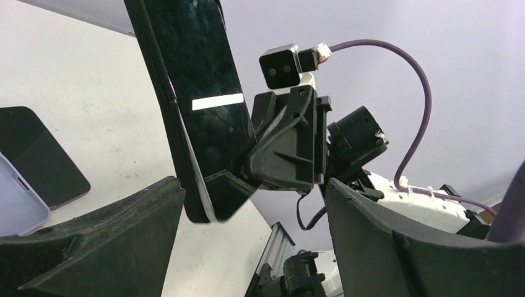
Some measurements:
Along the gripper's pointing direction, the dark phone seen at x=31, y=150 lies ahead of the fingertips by 14 cm.
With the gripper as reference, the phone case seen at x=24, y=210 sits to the left.
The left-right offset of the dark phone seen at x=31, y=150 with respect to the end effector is 30 cm left.
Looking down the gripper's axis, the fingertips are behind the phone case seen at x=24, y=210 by 6 cm.
